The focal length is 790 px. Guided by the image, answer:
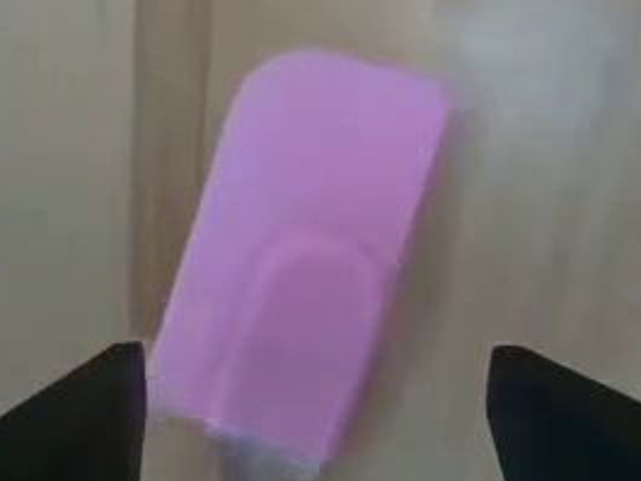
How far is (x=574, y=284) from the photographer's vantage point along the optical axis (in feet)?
0.413

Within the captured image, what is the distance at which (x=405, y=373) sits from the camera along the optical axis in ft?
0.419

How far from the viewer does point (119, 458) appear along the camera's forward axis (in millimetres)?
90

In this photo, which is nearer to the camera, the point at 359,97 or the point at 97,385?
the point at 97,385

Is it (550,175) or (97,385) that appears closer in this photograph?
(97,385)

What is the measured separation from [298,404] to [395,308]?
2.2 cm

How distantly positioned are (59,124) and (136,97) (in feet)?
0.043

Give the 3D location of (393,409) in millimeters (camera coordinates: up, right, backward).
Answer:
(-27, 11, -129)

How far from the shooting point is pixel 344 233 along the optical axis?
0.122 metres

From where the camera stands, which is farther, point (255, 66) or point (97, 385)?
point (255, 66)

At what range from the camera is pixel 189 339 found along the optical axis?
124 millimetres

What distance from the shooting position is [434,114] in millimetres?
121

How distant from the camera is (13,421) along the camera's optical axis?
7.7 centimetres

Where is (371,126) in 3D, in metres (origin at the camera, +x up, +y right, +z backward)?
(0.017, 0.007, -0.120)

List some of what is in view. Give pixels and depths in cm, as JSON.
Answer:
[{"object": "pink spatula", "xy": [301, 247], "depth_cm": 12.2}]

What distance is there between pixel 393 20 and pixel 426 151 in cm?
2.0

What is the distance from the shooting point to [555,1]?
0.390 feet

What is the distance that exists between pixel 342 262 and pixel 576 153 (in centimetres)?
3.9
